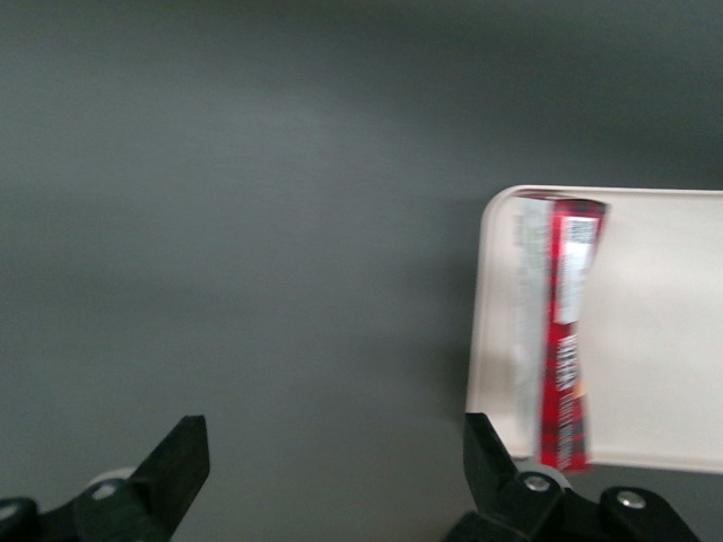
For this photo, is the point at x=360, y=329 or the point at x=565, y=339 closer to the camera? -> point at x=565, y=339
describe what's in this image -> Two black gripper fingers reach in from the bottom edge over a dark grey surface, with a red plaid package lying in a pale tray on the right.
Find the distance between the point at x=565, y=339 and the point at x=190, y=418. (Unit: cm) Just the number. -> 25.9
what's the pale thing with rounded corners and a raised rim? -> It looks like a shallow off-white tray, partly cut off by the frame.
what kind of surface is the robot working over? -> a plain dark grey surface
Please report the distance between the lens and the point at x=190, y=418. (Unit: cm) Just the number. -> 14.3
